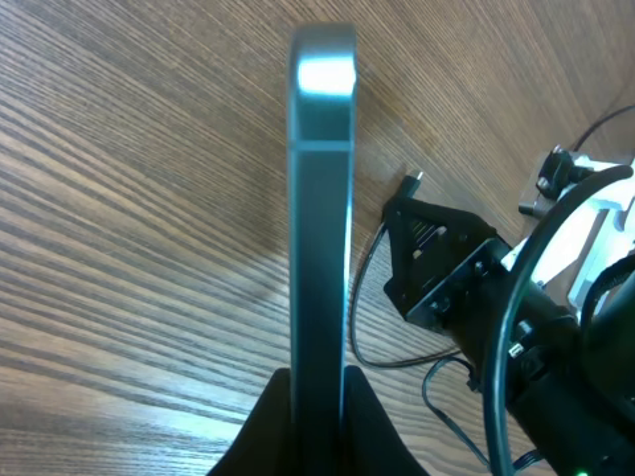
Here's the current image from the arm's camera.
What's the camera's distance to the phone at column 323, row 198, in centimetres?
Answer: 6 centimetres
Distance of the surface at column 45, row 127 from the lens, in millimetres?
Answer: 193 millimetres
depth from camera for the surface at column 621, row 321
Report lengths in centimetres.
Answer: 16 centimetres
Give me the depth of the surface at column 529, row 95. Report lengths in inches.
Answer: 15 inches
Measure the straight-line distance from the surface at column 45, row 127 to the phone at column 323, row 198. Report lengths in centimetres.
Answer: 19 centimetres
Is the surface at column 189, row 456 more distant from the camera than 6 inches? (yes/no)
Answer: yes
